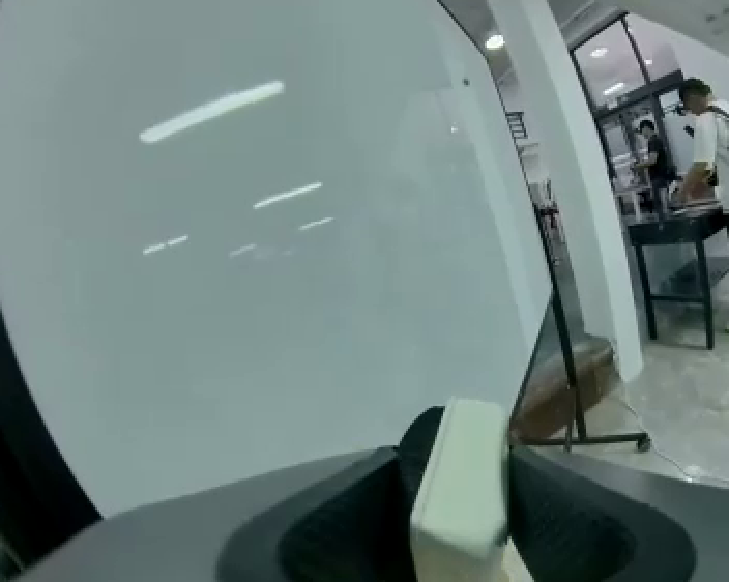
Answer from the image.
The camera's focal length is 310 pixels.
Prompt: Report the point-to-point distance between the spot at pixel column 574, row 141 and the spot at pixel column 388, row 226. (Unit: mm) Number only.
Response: 1543

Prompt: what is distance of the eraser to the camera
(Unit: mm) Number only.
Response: 62

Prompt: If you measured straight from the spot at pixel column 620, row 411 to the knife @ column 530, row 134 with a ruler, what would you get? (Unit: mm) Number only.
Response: Not visible.

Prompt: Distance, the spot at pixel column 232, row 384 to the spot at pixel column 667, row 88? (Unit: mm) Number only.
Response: 7386

